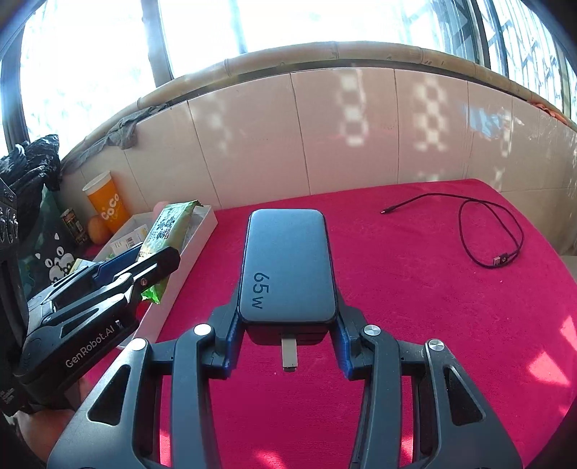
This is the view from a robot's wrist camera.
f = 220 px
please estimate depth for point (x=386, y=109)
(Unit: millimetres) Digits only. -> 344
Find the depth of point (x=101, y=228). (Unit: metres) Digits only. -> 0.440
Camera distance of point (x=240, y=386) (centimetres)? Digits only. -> 18.4
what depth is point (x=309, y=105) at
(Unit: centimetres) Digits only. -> 35.1
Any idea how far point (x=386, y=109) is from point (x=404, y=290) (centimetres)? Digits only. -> 32.8
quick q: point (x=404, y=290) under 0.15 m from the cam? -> No
